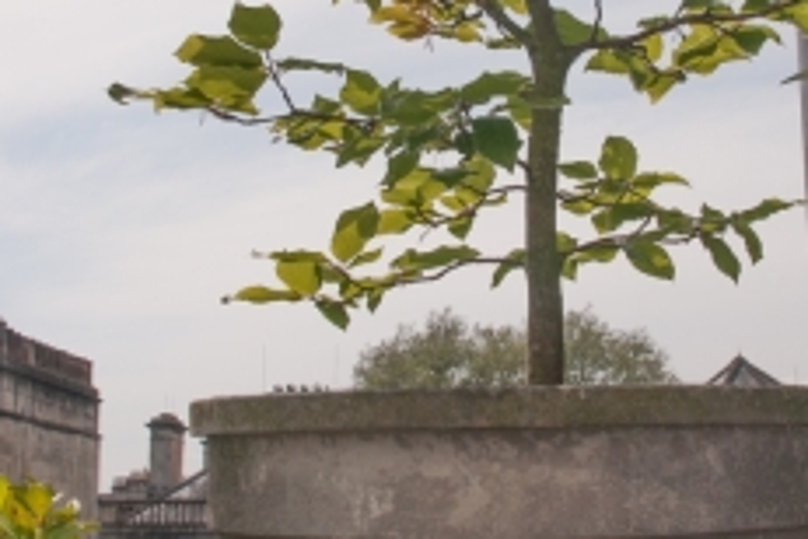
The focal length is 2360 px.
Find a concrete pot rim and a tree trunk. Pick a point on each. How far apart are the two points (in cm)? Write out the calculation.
Concrete pot rim: at (519, 411), depth: about 146.7 cm
Tree trunk: at (543, 232), depth: about 166.2 cm
Offset across the image: about 10.5 cm
Depth offset = 166.2 - 146.7 = 19.5 cm
Straight-line distance = sqrt(offset across the image^2 + depth offset^2) = sqrt(10.5^2 + 19.5^2) = 22.1 cm
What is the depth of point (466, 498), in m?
1.471
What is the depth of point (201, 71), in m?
1.650
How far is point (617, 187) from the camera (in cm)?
181.1
